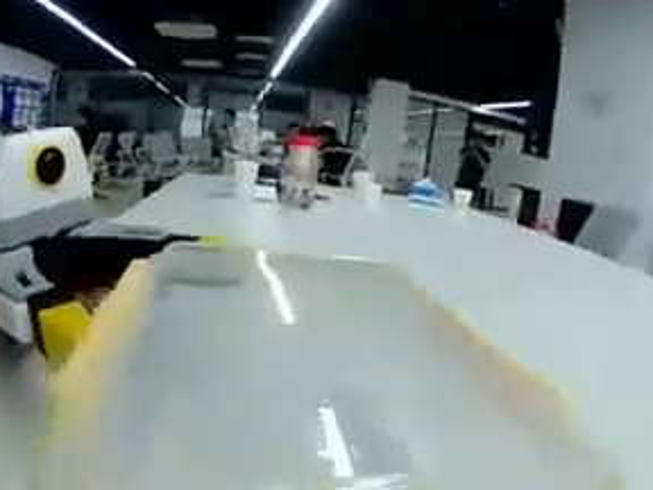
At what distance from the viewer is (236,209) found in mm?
972

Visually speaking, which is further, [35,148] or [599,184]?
[599,184]

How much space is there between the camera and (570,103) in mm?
3141

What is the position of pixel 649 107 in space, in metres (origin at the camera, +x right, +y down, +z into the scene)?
(1.958, -0.899, 2.365)

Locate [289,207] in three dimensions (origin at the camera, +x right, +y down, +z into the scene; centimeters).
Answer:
(-8.5, -8.6, 109.0)

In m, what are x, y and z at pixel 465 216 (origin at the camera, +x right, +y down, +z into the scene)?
(0.449, -0.097, 1.503)

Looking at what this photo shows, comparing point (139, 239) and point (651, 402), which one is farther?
point (651, 402)

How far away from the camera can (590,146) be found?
2902 mm

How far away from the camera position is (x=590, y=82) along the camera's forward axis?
291.2 cm

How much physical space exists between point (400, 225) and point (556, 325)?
2.002ft

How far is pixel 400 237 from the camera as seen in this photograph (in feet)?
2.99

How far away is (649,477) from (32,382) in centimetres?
36.0

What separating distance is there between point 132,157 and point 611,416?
234.10 inches

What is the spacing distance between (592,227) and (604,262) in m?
0.76

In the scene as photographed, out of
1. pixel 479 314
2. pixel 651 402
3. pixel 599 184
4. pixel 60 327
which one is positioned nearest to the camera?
pixel 60 327

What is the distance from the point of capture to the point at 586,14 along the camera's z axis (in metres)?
2.95

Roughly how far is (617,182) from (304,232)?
2.63 meters

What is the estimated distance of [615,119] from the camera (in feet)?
8.77

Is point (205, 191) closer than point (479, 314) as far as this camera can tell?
No

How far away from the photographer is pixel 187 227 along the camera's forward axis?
0.73m

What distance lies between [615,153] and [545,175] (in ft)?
2.52

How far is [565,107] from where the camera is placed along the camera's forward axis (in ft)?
10.49

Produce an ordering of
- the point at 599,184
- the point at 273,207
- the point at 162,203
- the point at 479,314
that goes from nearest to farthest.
the point at 479,314
the point at 162,203
the point at 273,207
the point at 599,184
